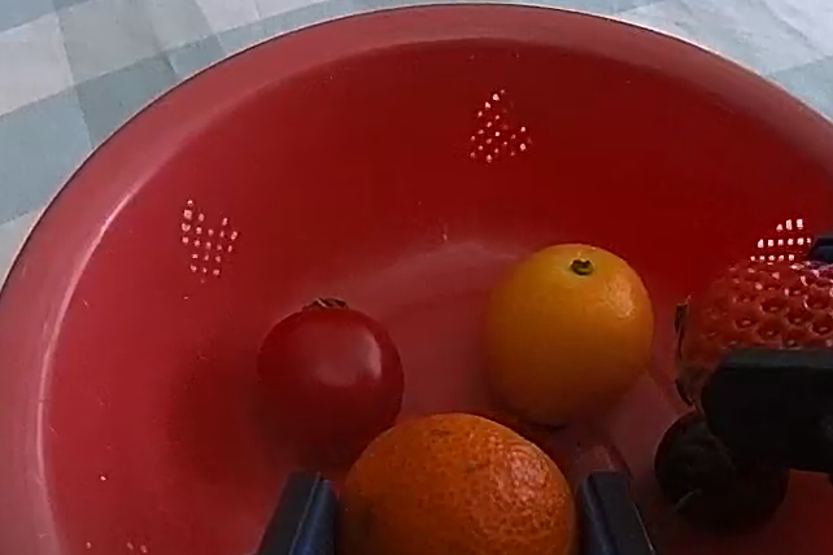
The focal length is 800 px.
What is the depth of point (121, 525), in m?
0.132
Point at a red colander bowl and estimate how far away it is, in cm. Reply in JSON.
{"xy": [116, 295], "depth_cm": 15.2}
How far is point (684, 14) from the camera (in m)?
0.296
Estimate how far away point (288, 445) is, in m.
0.174
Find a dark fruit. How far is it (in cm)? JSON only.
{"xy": [719, 489], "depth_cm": 16.1}
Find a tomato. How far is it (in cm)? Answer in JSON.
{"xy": [330, 368], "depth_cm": 16.6}
